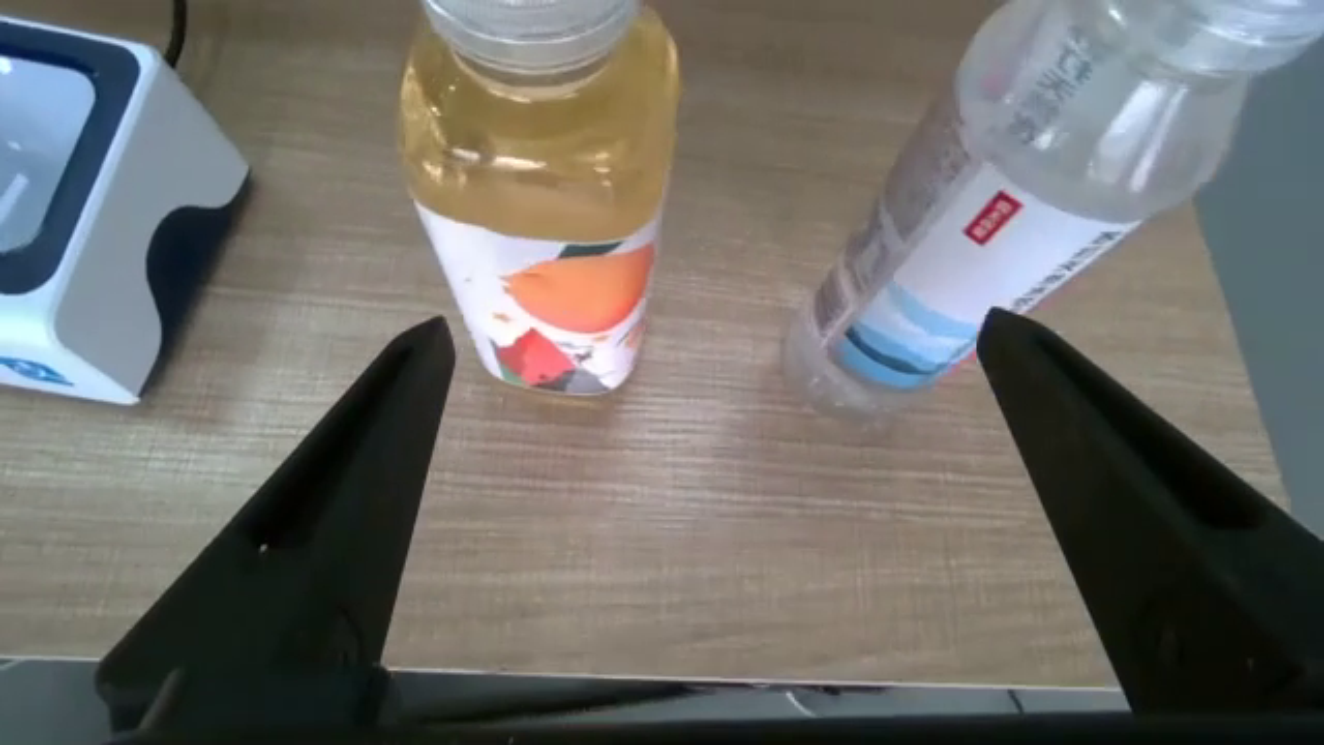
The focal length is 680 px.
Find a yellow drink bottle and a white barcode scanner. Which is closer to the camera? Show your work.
Yellow drink bottle: at (543, 197), depth ≈ 14.1 cm
White barcode scanner: at (83, 207), depth ≈ 21.3 cm
Compare the depths: 14.1 < 21.3
Closer: yellow drink bottle
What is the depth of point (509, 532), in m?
0.249
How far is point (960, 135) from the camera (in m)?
0.148
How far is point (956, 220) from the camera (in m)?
0.158
